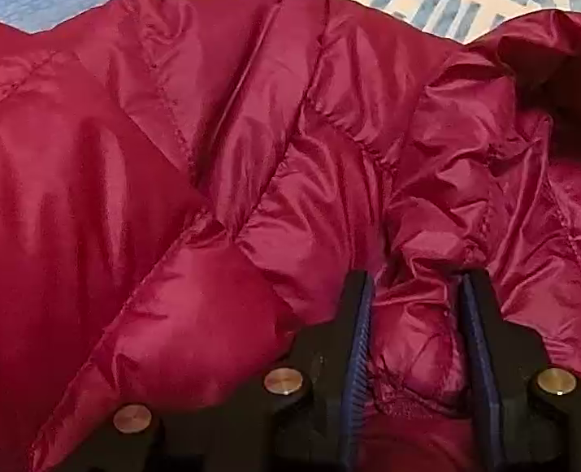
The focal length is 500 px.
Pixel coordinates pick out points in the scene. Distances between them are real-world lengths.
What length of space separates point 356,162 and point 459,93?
0.116 feet

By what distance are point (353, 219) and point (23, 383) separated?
0.090 meters

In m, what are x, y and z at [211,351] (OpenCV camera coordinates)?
(-0.017, 0.025, 0.106)

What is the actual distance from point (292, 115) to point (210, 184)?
30 mm

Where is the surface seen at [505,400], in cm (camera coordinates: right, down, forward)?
(3.2, 2.7, 7.1)

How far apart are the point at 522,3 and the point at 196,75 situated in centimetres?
21.4

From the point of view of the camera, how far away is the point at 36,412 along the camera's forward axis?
9.0 cm

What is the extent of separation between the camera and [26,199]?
90 millimetres

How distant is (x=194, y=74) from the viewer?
0.131 metres

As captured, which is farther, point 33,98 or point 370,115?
point 370,115

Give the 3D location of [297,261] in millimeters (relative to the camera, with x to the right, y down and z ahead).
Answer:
(2, 6, 125)

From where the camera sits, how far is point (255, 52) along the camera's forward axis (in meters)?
0.139

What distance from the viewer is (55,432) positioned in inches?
3.56

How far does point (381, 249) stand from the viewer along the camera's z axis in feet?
0.426

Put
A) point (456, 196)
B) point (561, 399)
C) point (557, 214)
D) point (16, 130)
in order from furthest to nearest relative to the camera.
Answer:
point (557, 214) > point (456, 196) > point (16, 130) > point (561, 399)

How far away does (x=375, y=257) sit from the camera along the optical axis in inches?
5.08

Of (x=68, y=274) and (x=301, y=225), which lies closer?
(x=68, y=274)

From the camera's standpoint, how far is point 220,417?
7.2cm

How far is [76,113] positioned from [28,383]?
5.8 centimetres

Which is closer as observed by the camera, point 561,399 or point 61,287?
point 561,399

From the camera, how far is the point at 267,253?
4.93 inches

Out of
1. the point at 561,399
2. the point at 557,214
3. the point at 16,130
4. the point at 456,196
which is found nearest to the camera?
the point at 561,399
